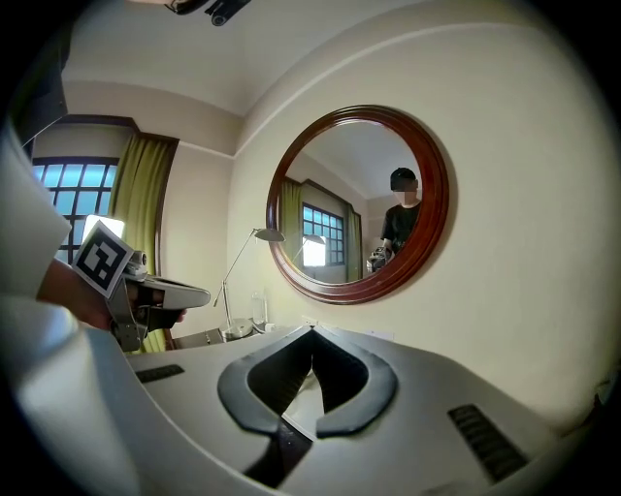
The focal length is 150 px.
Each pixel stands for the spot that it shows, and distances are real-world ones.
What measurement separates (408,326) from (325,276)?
0.32 metres

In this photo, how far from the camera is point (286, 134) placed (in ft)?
2.37

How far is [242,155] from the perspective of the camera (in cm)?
116.4

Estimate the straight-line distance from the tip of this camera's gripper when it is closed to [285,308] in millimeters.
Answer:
655

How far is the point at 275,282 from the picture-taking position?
0.76 meters

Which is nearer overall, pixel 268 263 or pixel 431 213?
pixel 431 213

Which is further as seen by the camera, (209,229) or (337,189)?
(209,229)

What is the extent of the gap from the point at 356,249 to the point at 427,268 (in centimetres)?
21.3

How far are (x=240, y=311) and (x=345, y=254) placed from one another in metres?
1.09

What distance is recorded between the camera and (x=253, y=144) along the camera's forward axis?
1.01 metres

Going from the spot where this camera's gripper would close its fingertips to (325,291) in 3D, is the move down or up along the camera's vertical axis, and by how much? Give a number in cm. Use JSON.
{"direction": "down", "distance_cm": 9.3}

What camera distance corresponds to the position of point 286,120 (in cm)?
72.9

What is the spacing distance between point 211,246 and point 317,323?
1.18 meters

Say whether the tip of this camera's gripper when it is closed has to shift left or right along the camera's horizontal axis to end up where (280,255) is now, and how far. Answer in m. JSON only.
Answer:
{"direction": "left", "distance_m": 0.144}

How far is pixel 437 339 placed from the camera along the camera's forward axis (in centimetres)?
28.7

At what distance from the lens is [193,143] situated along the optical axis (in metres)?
0.98

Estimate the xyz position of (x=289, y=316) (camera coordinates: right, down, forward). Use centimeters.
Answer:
(-11.2, 32.6, 68.4)

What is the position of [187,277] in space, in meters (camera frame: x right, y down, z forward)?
(-1.051, 0.225, 1.003)

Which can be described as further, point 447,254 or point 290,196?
point 290,196

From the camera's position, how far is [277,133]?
782mm

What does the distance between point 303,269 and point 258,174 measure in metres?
0.75

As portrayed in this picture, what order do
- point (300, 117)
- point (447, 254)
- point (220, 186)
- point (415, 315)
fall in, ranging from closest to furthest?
point (447, 254)
point (415, 315)
point (300, 117)
point (220, 186)

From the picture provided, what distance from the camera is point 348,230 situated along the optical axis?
472 millimetres

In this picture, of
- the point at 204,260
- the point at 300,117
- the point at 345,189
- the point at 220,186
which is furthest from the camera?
the point at 220,186

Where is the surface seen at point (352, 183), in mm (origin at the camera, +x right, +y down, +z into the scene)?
(137, -229, 459)

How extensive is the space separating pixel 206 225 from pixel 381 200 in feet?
4.55

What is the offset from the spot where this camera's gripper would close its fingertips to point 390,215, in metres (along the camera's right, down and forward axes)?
(0.232, -0.155, 0.277)
